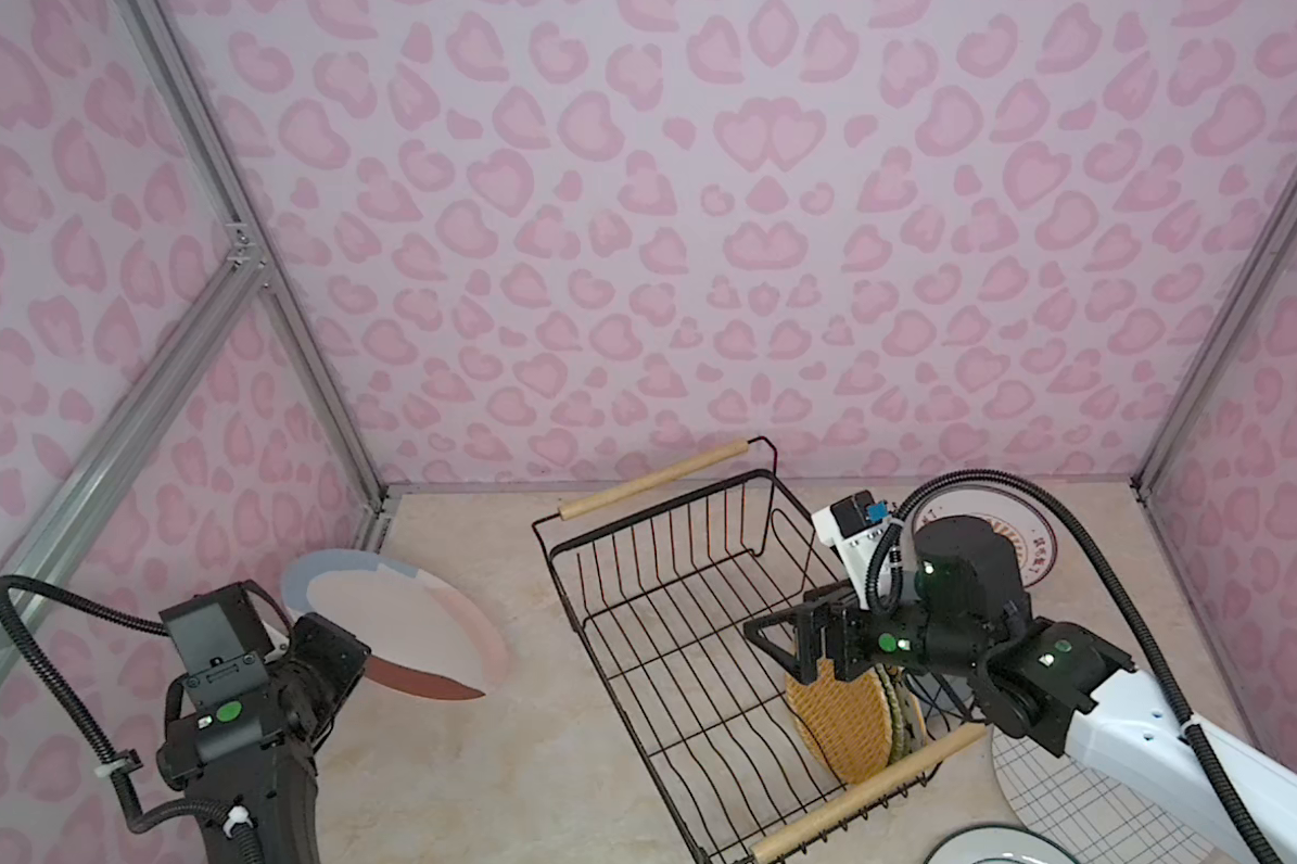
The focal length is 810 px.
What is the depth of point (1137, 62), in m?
0.832
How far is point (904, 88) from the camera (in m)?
0.856
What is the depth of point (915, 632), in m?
0.641
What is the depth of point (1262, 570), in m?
1.030
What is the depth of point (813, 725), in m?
0.945
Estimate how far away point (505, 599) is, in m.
1.096
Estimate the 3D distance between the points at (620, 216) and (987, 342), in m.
0.504
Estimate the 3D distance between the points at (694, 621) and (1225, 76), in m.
0.831
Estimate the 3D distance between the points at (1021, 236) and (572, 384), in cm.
60.4
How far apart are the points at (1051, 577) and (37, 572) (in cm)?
108.9
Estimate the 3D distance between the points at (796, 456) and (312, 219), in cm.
69.8
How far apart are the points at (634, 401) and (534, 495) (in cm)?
21.7
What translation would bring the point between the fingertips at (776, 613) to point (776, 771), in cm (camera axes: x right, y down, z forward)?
1.2, 18.8, 16.3
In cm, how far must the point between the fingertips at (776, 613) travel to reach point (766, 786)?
25.8
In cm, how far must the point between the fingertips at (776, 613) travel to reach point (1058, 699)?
27.5
